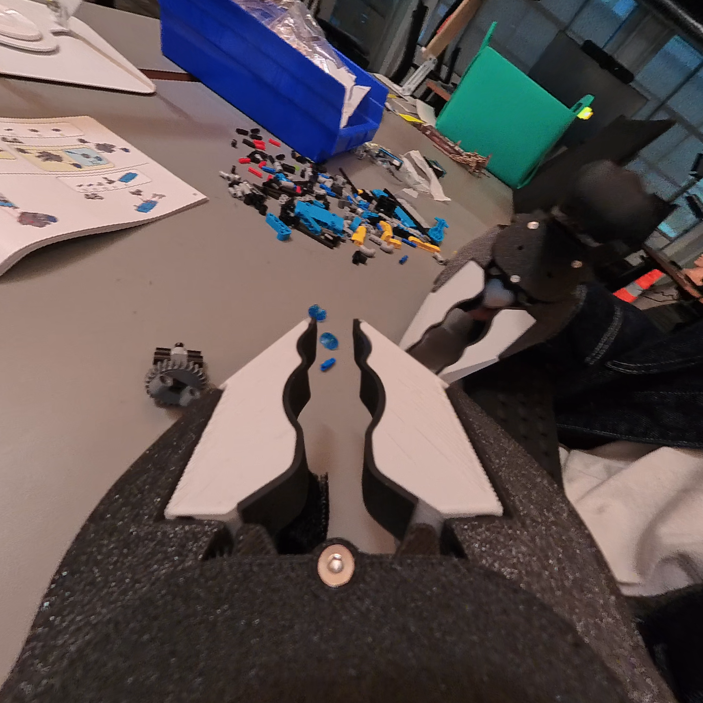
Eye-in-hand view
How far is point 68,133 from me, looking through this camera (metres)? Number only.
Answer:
0.262
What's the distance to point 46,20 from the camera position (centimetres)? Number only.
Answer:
34.4
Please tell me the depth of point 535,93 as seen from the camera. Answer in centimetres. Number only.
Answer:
108.4
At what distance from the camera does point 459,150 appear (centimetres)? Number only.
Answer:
111.0
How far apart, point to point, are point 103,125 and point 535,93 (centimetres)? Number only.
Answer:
129.8
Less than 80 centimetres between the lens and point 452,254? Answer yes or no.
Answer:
yes
